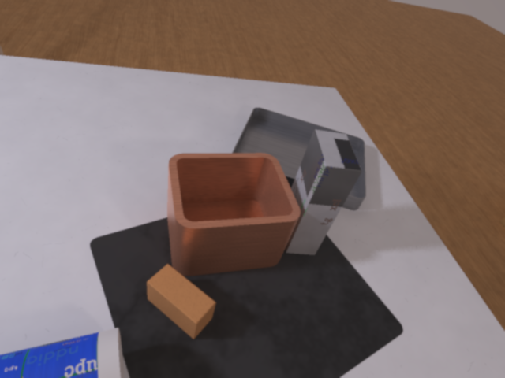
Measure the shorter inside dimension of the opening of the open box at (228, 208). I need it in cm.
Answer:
approximately 9.9 cm
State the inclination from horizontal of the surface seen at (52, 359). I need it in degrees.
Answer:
approximately 18 deg
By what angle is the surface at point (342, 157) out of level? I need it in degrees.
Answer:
approximately 0 deg
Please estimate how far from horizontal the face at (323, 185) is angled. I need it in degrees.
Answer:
approximately 90 deg
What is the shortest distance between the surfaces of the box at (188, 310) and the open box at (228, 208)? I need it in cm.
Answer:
approximately 1.5 cm
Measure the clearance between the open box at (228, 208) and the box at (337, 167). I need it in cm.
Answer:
approximately 0.9 cm
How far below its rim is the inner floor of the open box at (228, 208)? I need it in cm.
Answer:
approximately 8.1 cm
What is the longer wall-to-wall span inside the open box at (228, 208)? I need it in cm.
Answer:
approximately 12.1 cm
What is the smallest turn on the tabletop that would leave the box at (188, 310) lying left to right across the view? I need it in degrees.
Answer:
approximately 35 deg
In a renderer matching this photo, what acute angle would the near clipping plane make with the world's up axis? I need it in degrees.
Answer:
approximately 43 deg
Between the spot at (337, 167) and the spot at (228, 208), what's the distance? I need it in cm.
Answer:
approximately 18.1 cm
